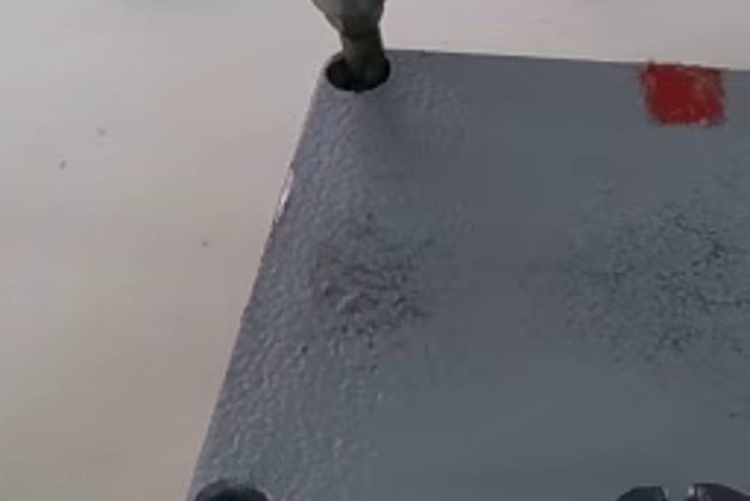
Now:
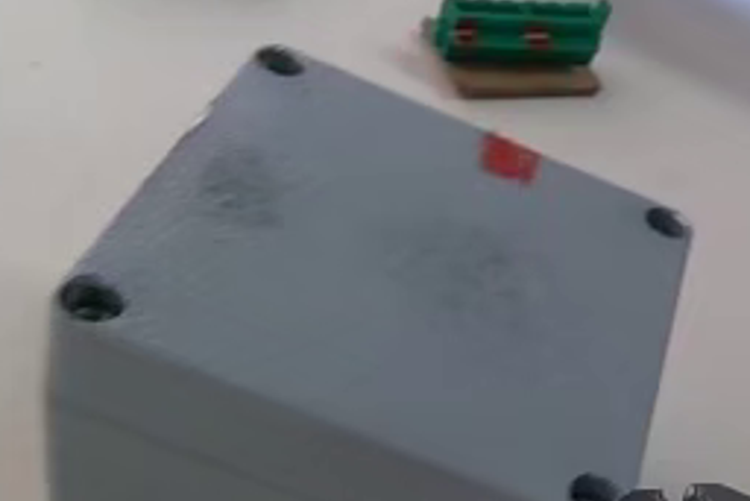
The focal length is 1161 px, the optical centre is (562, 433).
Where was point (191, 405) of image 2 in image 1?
out of view
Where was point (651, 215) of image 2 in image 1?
out of view
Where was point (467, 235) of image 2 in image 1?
[665, 230]
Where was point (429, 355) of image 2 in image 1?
[674, 437]
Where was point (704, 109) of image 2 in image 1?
out of view
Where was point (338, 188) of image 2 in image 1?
[482, 226]
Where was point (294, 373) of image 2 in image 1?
out of view
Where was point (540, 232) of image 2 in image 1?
out of view
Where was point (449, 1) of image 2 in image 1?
out of view
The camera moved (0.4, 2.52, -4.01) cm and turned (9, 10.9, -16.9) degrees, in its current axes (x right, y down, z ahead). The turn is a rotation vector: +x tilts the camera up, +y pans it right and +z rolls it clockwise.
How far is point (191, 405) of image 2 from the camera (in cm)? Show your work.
Same point in image 1: out of view, so can't triangulate
Depth by eye ~ 13.0 cm
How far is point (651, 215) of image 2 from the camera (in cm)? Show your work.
Same point in image 1: out of view, so can't triangulate
Depth by eye ~ 17.9 cm
